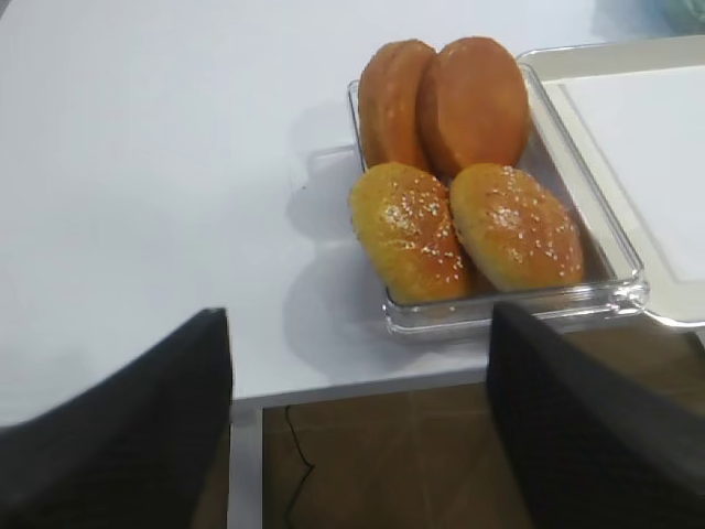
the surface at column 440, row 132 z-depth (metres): 0.308
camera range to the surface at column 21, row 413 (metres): 0.318
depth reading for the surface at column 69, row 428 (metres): 0.071
